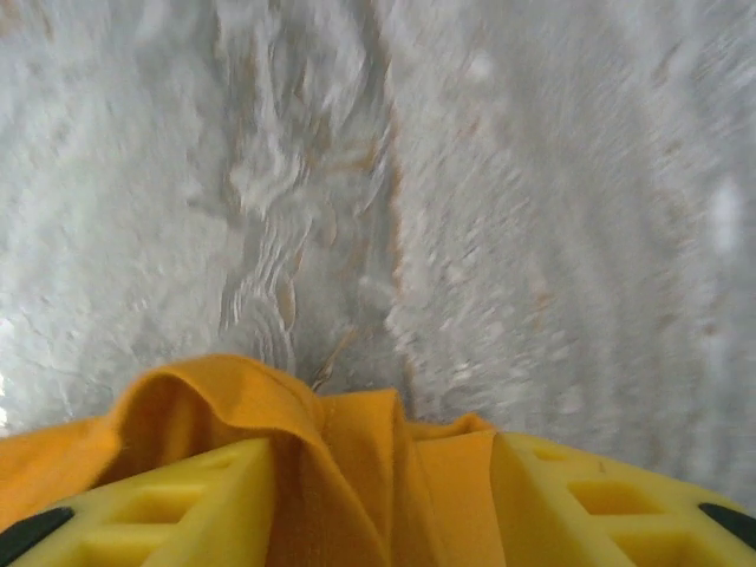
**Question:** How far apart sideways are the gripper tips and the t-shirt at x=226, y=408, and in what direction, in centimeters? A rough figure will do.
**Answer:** 3 to the left

